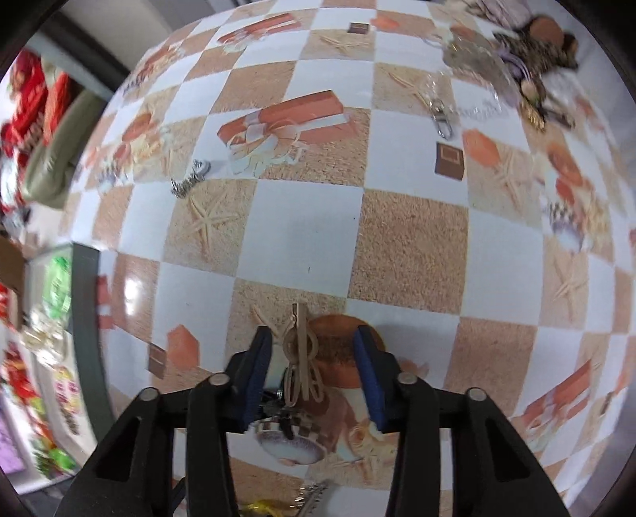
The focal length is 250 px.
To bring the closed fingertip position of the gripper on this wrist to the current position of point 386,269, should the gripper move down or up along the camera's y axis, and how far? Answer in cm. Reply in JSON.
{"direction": "up", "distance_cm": 3.8}

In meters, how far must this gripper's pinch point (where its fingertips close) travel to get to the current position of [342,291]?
0.030

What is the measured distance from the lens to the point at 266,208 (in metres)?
0.144

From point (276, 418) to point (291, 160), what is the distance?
162mm

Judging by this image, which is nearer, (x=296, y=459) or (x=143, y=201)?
(x=296, y=459)

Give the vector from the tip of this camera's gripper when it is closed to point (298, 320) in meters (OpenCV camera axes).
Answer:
(-0.008, -0.010, 0.001)

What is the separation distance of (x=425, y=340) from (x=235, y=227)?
0.429 ft

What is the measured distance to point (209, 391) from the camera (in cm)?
6.6

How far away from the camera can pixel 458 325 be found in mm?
118

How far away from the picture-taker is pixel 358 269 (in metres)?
0.131

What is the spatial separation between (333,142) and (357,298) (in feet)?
0.320

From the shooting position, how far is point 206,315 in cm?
14.4

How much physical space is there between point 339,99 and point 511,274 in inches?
6.49

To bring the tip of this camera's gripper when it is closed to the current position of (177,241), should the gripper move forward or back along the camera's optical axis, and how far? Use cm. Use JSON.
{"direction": "forward", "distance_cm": 2.5}

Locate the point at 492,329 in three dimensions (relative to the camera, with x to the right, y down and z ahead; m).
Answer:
(0.107, 0.034, 0.113)

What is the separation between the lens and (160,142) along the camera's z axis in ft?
0.562

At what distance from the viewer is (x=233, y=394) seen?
68 mm

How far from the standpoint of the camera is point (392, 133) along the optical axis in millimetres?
135

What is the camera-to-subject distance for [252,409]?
0.233 feet

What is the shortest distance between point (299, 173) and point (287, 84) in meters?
0.090

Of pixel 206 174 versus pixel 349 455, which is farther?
pixel 206 174

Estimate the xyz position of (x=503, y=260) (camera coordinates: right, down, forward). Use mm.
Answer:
(116, -7, 115)

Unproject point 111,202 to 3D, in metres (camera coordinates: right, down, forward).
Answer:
(-0.201, -0.070, 0.178)

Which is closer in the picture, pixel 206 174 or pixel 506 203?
pixel 506 203

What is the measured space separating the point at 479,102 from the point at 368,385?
0.214m
